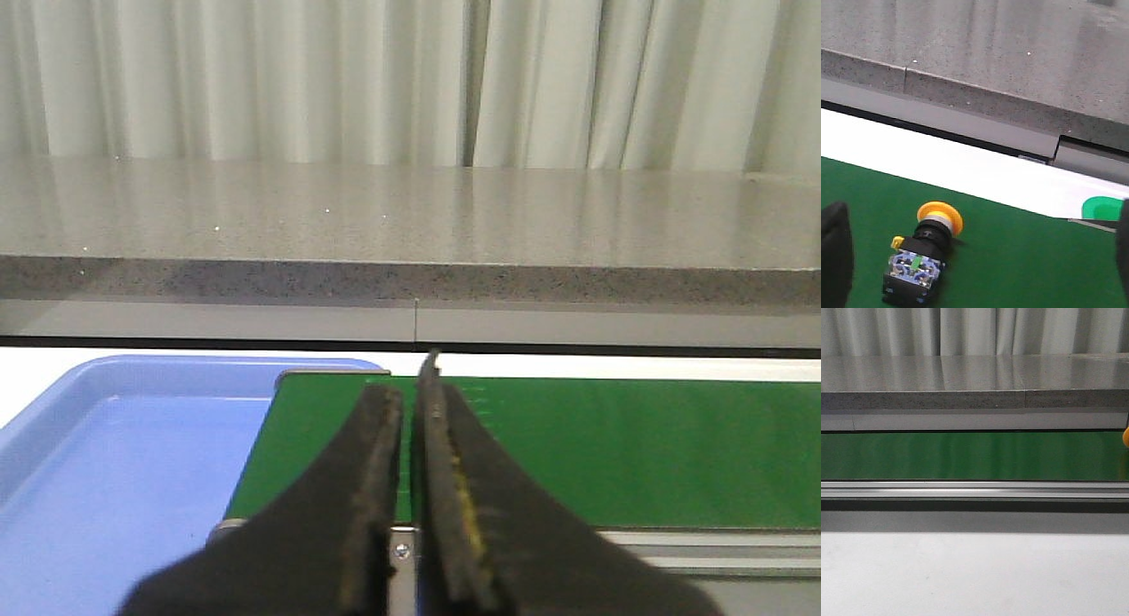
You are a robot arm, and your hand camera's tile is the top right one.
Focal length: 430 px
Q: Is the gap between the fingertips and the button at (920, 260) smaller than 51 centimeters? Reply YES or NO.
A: YES
